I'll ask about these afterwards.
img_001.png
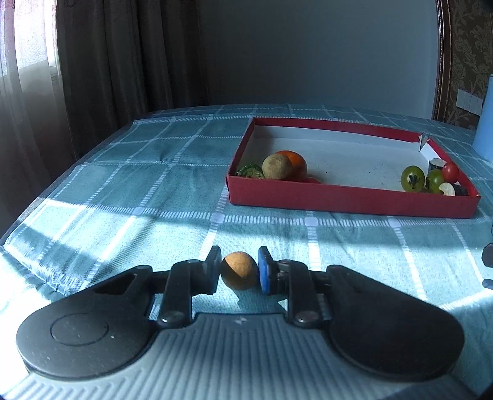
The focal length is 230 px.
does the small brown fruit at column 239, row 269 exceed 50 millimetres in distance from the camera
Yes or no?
yes
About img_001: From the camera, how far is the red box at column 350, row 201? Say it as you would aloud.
two hundred two millimetres
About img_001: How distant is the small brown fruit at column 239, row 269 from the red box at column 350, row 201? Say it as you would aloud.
one hundred thirty-five millimetres
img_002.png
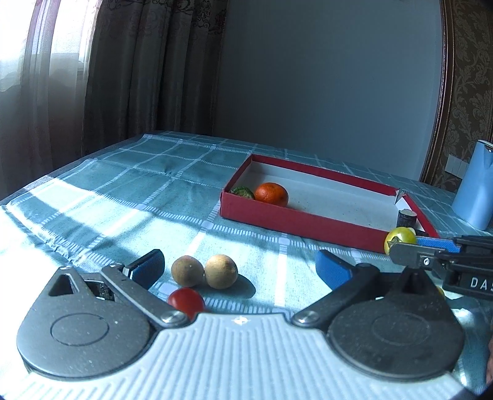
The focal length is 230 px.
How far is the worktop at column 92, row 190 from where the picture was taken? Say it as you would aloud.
two hundred eighty-five millimetres
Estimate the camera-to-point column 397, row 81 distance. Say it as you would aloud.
eight hundred fifty-three millimetres
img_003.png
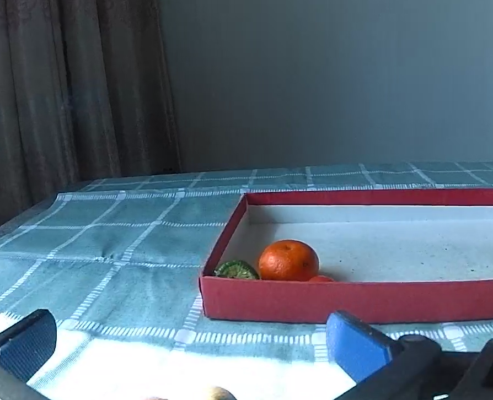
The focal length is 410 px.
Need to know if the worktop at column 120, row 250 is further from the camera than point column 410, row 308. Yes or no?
yes
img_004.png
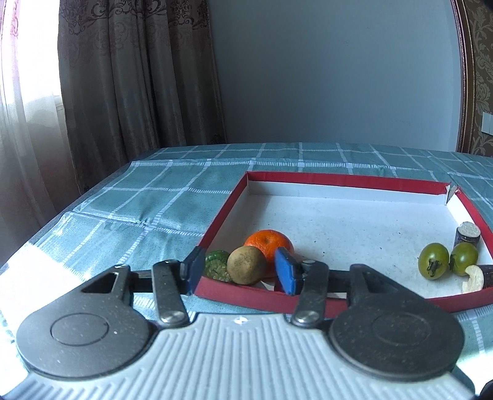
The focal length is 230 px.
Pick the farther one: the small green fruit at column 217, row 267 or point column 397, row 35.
point column 397, row 35
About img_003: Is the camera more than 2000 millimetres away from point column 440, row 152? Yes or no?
no
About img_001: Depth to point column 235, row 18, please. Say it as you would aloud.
nine hundred thirty-four millimetres
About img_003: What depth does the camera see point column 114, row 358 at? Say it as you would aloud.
two hundred thirty-six millimetres
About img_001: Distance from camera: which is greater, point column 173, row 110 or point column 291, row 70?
point column 291, row 70
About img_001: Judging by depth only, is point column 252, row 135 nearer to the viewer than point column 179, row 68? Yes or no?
yes
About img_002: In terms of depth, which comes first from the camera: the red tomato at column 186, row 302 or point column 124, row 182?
the red tomato at column 186, row 302
